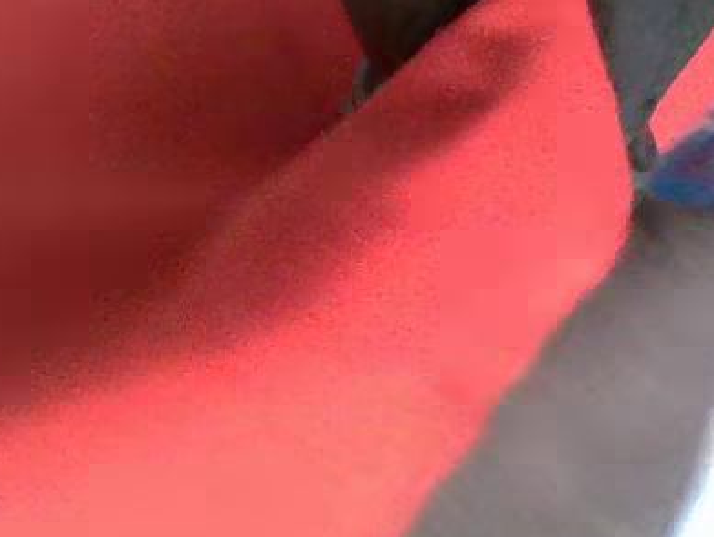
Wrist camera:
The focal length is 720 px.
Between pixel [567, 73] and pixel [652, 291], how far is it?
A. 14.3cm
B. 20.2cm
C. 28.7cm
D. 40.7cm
C. 28.7cm
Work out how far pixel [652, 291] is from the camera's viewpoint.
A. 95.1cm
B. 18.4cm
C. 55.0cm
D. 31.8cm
D. 31.8cm
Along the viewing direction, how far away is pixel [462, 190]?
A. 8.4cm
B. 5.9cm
B. 5.9cm
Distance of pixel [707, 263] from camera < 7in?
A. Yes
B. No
B. No
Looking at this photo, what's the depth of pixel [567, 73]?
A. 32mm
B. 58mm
B. 58mm
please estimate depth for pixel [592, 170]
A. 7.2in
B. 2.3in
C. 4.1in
B. 2.3in
